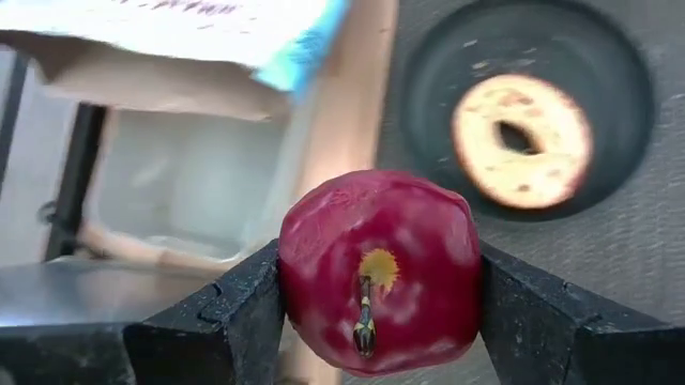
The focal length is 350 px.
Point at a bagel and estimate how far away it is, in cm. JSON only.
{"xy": [527, 181], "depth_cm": 27.1}
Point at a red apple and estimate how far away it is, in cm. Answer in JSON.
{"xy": [379, 262], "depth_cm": 8.4}
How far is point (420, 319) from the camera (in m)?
0.084
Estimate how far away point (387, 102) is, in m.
0.324
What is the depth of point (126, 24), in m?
0.210
